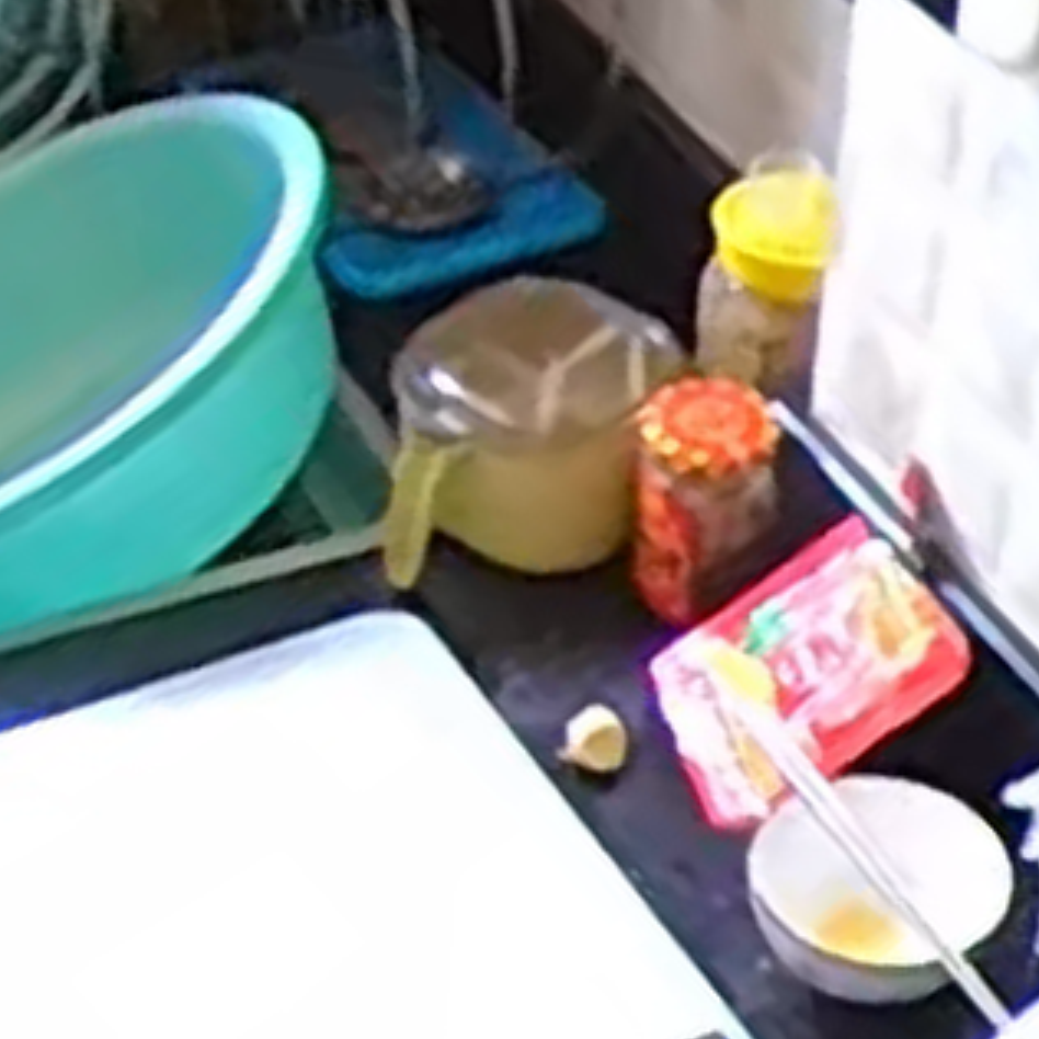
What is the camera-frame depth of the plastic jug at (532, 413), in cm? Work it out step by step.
Opposite edges: (532, 274), (532, 575)
Physical size across the view ≈ 15.1 cm
Apparent size = 575 - 274 = 301 px
Focal length ≈ 2360 px
Distance = focal length * physical size / apparent size = 2360 * 15.1 / 301 = 118.4 cm
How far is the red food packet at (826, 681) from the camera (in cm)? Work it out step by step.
Opposite edges: (681, 764), (928, 586)
Physical size across the view ≈ 14.1 cm
Apparent size = sqrt((928 - 681)^2 + (764 - 586)^2) = 304 px
Distance = focal length * physical size / apparent size = 2360 * 14.1 / 304 = 109.5 cm
